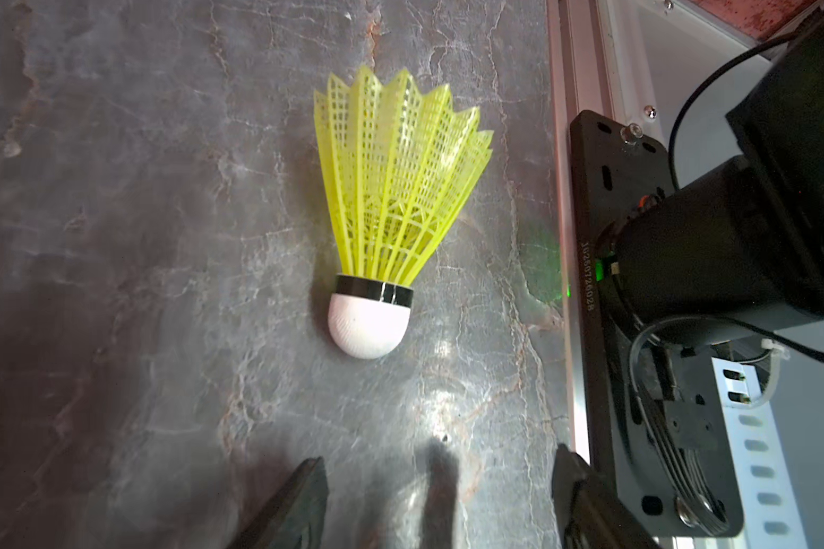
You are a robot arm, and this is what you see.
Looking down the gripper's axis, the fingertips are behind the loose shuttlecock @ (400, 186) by 45 millimeters.
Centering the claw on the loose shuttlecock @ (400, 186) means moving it 12 millimeters left and 60 millimeters up.
